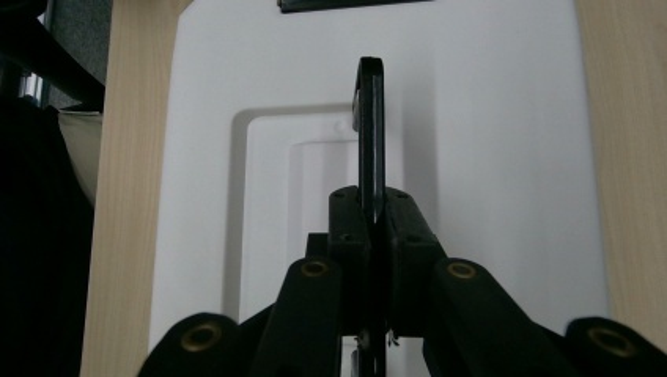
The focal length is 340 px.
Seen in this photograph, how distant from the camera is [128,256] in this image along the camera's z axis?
0.30 m

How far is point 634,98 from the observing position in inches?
10.51

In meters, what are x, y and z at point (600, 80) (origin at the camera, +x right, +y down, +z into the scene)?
(0.214, -0.086, 0.272)

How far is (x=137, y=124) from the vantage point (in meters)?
0.32

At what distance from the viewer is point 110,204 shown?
0.31 meters

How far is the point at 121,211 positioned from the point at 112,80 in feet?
0.43

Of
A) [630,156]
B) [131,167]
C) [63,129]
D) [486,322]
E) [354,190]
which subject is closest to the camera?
[486,322]

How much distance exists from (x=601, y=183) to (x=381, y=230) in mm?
257

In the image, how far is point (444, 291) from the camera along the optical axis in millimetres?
65

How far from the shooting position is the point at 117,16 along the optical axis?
1.120 ft

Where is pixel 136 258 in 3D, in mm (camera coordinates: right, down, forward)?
(-175, 63, 303)

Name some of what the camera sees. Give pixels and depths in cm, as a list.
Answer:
- thin black handle (370, 134): 9.8 cm

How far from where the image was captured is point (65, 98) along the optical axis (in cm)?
109.4

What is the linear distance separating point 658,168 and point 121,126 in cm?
45.5

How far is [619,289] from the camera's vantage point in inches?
9.86

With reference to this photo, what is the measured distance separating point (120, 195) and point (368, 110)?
29.9 cm

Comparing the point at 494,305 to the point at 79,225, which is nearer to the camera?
the point at 494,305

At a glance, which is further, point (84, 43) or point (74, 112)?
point (84, 43)
